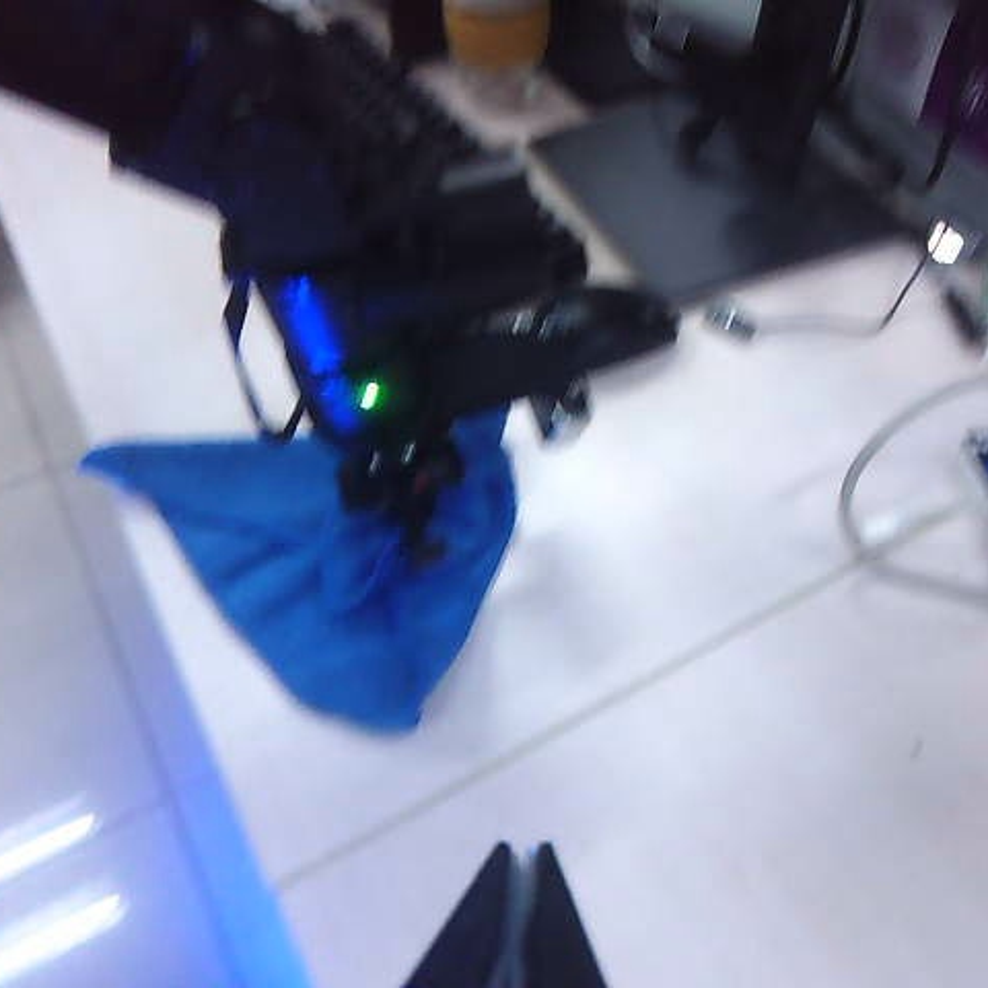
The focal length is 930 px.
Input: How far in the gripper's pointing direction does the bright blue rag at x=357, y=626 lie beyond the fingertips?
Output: Estimated 0.302 meters.
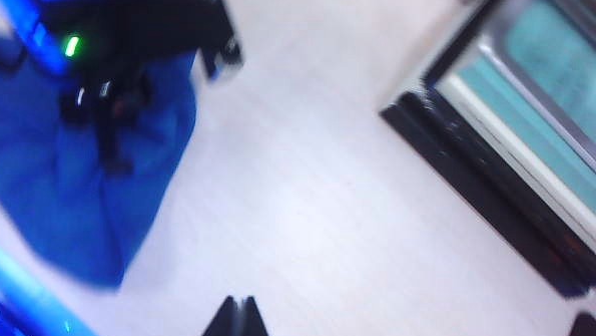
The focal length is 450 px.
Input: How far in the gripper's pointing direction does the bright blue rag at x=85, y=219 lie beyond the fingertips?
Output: Estimated 0.196 meters.
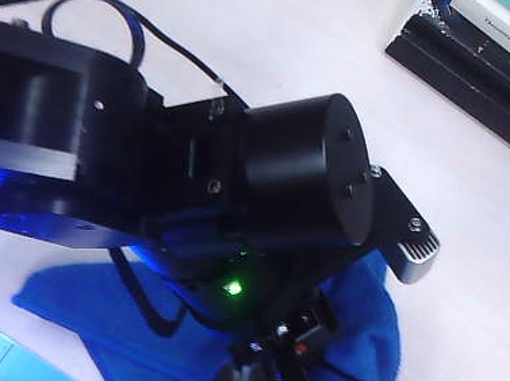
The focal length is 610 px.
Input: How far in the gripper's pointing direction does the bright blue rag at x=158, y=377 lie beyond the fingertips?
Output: Estimated 0.172 meters.
